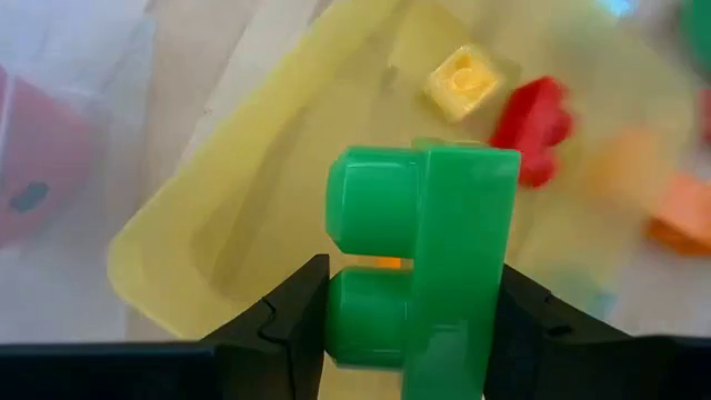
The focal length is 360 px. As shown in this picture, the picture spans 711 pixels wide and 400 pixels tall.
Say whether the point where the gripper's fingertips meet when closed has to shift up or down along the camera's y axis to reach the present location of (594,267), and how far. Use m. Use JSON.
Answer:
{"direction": "down", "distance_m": 0.025}

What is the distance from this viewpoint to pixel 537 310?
0.221 feet

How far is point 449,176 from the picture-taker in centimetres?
7.2

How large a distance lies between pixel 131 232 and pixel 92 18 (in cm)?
12.7

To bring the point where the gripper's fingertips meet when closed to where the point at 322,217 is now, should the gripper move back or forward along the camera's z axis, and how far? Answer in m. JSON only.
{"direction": "forward", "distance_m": 0.112}

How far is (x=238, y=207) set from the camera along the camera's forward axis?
8.22 inches

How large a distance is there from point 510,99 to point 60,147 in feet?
0.902

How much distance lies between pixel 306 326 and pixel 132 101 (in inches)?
7.70

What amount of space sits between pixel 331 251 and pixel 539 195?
148 millimetres

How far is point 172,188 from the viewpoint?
20.4cm

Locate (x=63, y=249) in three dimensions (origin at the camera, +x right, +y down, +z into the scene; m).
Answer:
(-0.158, 0.025, 0.191)

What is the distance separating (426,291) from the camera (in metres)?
0.077

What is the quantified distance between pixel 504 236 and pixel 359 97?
6.94 inches

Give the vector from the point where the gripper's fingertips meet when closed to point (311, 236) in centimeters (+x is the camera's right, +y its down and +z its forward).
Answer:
(-3.8, 0.0, 10.6)

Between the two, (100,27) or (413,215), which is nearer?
(413,215)

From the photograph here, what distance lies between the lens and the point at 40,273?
0.615ft

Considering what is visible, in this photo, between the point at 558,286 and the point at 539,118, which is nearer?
the point at 539,118

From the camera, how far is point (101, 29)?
0.206 m

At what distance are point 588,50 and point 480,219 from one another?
27.2 centimetres

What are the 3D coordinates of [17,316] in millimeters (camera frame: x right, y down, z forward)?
(-176, 58, 184)

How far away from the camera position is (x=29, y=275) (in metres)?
0.186

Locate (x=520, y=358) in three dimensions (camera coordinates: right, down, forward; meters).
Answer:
(0.031, 0.029, 0.067)

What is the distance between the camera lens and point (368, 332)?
84 mm

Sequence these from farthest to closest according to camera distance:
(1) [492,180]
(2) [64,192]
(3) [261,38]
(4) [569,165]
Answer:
(4) [569,165] > (3) [261,38] > (2) [64,192] > (1) [492,180]

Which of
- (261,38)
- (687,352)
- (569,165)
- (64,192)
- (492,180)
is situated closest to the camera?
(687,352)

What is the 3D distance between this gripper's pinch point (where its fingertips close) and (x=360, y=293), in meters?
0.026
